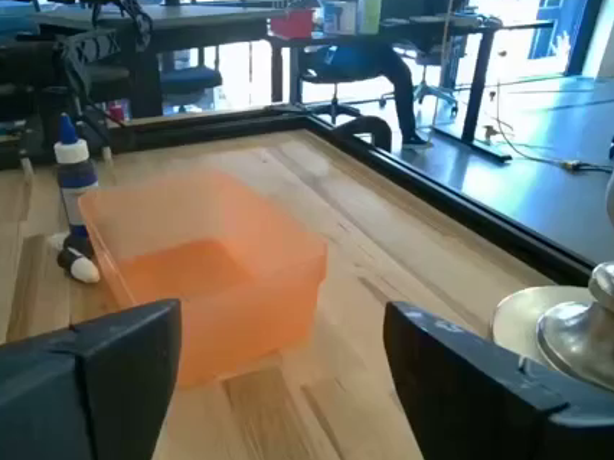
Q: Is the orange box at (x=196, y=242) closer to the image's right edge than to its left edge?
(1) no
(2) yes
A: (1) no
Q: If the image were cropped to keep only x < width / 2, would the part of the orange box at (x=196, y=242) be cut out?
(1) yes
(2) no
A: (2) no
